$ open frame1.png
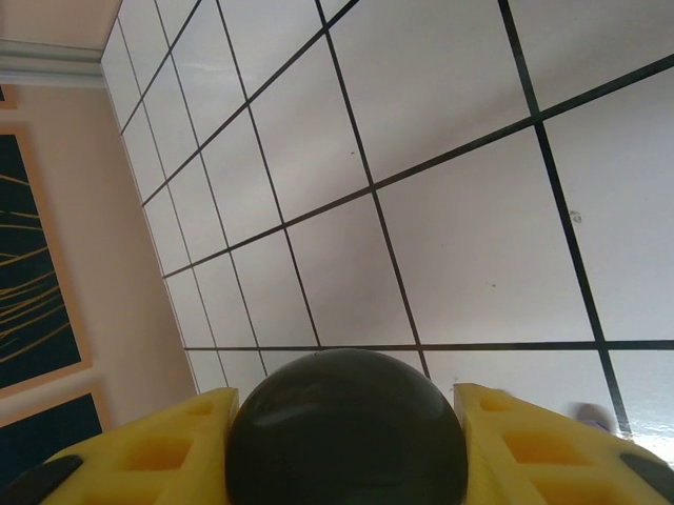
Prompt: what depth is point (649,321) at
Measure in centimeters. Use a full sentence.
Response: Point (649,321) has a depth from the camera of 16.1 cm.

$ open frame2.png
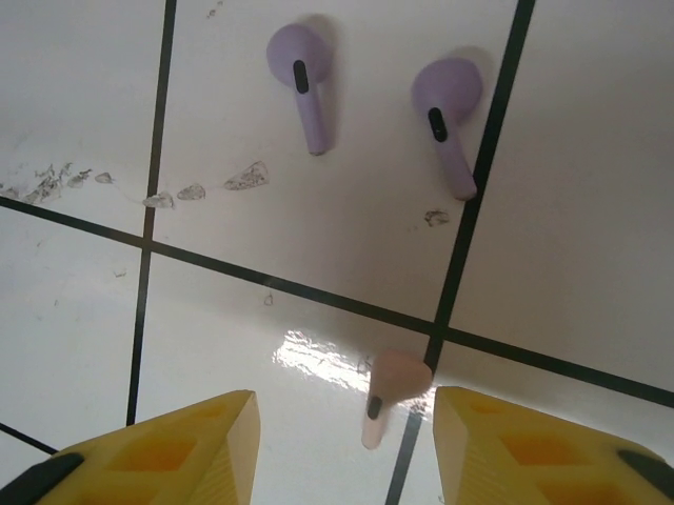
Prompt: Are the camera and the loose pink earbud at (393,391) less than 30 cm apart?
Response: Yes.

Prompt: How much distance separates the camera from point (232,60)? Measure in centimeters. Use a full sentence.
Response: The distance between the camera and point (232,60) comes out to 12.1 cm.

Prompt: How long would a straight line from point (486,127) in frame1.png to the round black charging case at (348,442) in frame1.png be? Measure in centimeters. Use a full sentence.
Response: Point (486,127) in frame1.png and the round black charging case at (348,442) in frame1.png are 16.2 cm apart.

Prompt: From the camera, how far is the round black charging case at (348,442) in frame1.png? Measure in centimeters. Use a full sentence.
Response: The distance between the lens and the round black charging case at (348,442) in frame1.png is 7.7 cm.

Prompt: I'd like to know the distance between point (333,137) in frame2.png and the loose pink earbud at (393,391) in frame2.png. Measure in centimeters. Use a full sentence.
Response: The actual distance between point (333,137) in frame2.png and the loose pink earbud at (393,391) in frame2.png is close to 7.2 cm.

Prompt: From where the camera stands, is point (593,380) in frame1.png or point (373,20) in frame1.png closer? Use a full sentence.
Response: Of point (593,380) in frame1.png and point (373,20) in frame1.png, the shallower in depth is point (593,380) in frame1.png.

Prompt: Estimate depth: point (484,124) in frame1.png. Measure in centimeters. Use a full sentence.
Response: Point (484,124) in frame1.png has a depth from the camera of 19.1 cm.

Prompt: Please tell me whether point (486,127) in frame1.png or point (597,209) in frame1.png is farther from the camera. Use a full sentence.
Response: In terms of distance to the camera, between point (486,127) in frame1.png and point (597,209) in frame1.png the larger belongs to point (486,127) in frame1.png.

